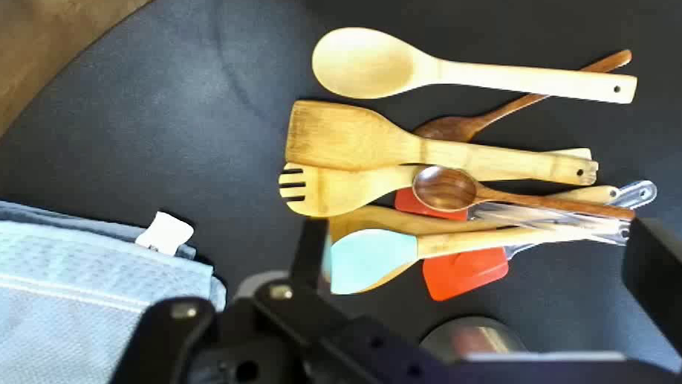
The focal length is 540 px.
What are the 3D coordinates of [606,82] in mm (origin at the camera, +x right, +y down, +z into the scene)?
(255, -105, 506)

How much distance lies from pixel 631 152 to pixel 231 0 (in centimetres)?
40.7

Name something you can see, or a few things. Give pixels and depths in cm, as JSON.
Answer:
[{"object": "red spatula", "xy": [463, 272], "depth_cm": 54.4}, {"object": "wooden spatula", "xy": [333, 136], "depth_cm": 49.9}, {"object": "turquoise-headed spoon", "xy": [370, 260], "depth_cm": 51.1}, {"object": "pale wooden spoon", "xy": [366, 63], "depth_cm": 48.7}, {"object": "small brown spoon", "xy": [444, 189], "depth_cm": 50.4}, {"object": "slotted wooden fork", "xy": [325, 193], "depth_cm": 51.2}]

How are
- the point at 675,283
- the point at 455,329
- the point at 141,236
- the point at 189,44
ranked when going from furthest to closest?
the point at 455,329, the point at 141,236, the point at 189,44, the point at 675,283

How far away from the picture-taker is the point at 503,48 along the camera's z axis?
49.2 cm

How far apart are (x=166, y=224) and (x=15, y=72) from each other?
100.1 centimetres

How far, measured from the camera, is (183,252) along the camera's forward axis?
1.695 ft

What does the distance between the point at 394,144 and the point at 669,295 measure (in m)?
0.38

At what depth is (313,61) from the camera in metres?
0.48

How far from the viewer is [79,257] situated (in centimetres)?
49.6

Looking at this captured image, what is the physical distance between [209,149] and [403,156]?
0.18 m

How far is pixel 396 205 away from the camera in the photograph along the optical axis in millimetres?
523

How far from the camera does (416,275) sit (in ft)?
1.79

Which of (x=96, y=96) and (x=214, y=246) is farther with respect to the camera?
(x=214, y=246)

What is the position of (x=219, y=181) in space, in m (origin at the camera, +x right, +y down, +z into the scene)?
(-0.110, -0.009, 0.508)

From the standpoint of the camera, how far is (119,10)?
125.7 cm

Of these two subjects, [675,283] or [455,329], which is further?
[455,329]

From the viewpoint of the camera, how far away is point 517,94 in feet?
1.65
